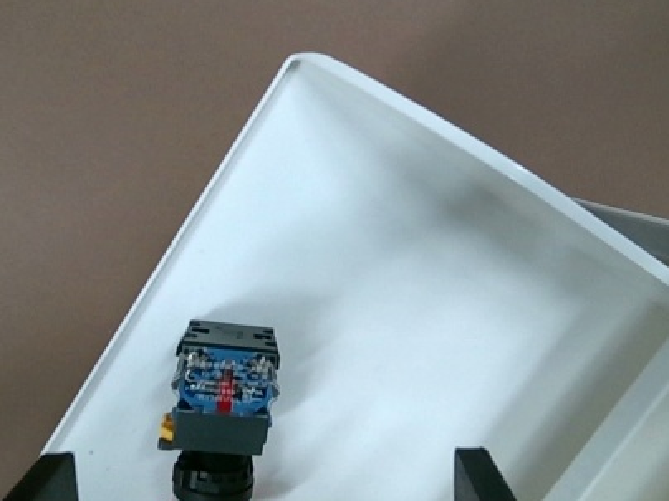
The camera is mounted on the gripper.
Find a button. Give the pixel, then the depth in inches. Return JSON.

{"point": [221, 427], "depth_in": 8.8}

